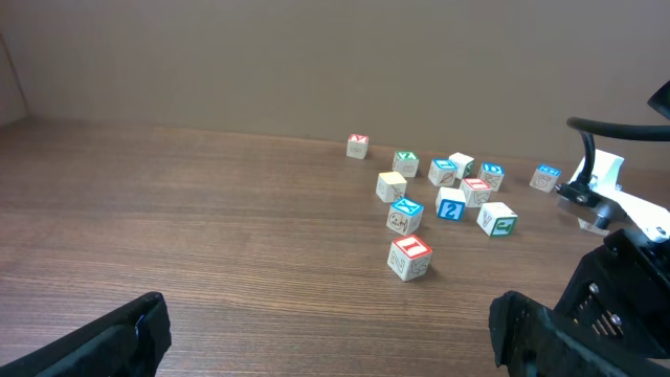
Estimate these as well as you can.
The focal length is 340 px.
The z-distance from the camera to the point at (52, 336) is 9.9 inches.
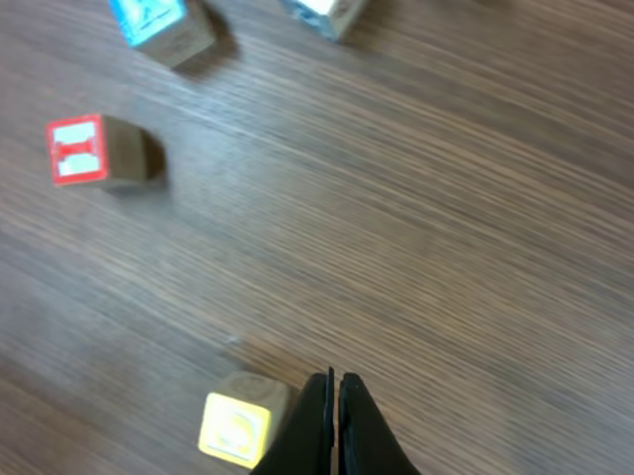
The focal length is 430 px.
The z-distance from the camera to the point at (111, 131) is 8.1 inches.
